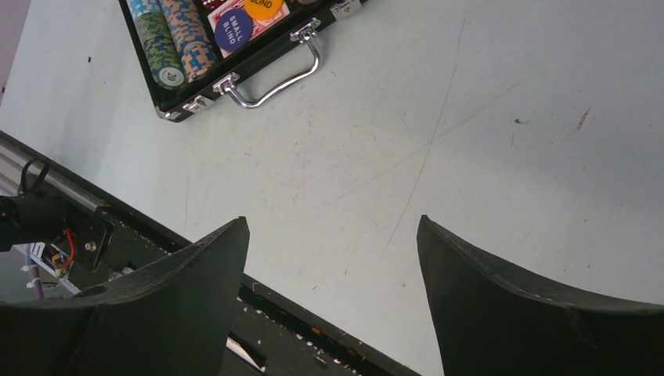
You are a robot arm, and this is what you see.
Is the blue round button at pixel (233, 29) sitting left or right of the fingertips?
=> Looks like left.
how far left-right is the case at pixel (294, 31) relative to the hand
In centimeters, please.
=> Estimate: 4 centimeters to the left.
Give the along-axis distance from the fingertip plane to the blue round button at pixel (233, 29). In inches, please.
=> 11 inches forward.
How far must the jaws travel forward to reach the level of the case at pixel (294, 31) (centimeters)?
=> Around 25 centimeters to go.
